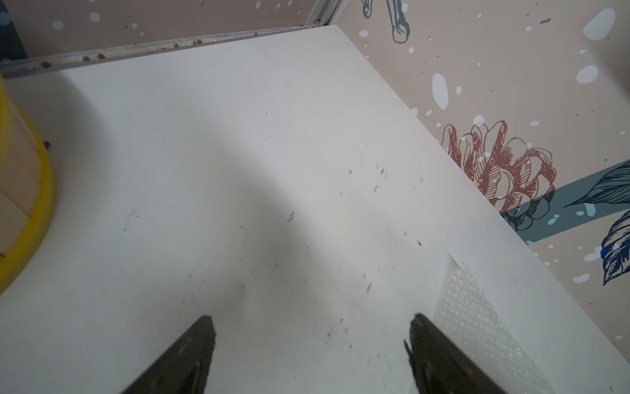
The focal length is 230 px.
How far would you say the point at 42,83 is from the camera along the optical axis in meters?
0.150

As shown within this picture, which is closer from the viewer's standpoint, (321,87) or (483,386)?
(483,386)

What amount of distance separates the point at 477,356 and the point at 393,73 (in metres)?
0.463

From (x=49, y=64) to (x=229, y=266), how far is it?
0.237 meters

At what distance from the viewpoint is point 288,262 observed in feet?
0.621

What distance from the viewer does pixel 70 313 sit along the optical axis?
0.115m

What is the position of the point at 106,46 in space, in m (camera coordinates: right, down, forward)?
(-0.213, -0.144, 0.228)

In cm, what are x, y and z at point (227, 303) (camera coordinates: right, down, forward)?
(-5.9, 6.6, 15.3)

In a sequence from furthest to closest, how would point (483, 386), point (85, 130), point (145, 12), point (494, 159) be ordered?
1. point (494, 159)
2. point (145, 12)
3. point (85, 130)
4. point (483, 386)

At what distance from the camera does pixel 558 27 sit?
0.350m

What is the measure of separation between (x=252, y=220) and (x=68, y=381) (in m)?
0.122

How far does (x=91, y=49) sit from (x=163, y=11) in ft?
0.271

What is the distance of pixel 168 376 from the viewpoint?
66 millimetres

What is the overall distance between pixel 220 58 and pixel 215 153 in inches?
4.68

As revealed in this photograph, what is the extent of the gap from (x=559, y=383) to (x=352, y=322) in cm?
35.5

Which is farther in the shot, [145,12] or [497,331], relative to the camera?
[497,331]

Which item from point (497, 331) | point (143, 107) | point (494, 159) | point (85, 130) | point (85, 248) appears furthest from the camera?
point (494, 159)

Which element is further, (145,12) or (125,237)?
(145,12)

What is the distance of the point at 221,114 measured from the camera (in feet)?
0.712

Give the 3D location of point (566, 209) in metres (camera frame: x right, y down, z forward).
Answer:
(0.489, 0.023, 0.458)

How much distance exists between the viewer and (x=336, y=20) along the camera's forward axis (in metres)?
0.480

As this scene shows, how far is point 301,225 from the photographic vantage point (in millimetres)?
211

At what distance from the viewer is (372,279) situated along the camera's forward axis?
22.8 centimetres
